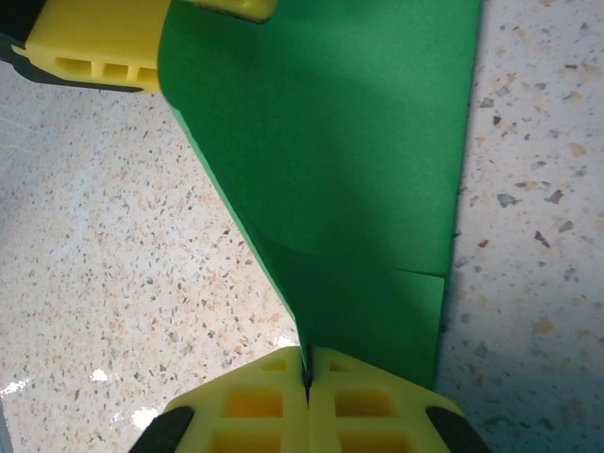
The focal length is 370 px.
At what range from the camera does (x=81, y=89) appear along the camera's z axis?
0.809 feet

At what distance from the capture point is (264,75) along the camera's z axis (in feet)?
0.395

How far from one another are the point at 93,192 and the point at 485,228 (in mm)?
202

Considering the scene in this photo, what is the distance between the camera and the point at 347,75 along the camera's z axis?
11.1 centimetres

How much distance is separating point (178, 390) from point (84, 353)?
74 mm

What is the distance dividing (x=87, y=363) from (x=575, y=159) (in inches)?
8.19

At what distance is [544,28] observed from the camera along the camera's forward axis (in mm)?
91

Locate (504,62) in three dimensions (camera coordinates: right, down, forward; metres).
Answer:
(0.052, -0.044, 0.095)

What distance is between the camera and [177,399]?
66 millimetres

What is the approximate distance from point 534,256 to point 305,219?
5.9cm

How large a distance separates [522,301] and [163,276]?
0.433 feet

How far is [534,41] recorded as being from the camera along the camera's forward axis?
0.302 ft

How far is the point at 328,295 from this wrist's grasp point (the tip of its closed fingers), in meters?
0.020

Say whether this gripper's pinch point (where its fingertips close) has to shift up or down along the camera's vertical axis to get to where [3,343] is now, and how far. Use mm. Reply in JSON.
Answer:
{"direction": "down", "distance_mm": 39}

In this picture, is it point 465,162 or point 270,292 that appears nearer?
point 465,162

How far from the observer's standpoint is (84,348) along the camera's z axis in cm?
18.2

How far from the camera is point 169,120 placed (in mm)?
179

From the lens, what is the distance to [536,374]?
7.9 centimetres

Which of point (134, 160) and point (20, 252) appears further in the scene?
point (20, 252)

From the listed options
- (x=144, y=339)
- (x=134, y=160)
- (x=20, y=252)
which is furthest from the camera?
(x=20, y=252)

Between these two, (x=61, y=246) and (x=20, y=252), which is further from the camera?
(x=20, y=252)

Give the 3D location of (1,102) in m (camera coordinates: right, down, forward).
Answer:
(-0.286, -0.121, 0.347)

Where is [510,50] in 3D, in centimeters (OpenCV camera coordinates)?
(5.4, -4.7, 9.5)

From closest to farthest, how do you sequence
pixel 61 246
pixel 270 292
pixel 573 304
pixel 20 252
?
pixel 573 304 < pixel 270 292 < pixel 61 246 < pixel 20 252

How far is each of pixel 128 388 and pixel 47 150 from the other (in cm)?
19.4

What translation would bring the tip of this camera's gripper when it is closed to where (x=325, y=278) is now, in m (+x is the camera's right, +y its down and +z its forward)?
(0.005, -0.021, 0.010)

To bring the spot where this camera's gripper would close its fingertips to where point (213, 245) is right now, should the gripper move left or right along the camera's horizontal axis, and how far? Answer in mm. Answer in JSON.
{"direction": "left", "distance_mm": 36}
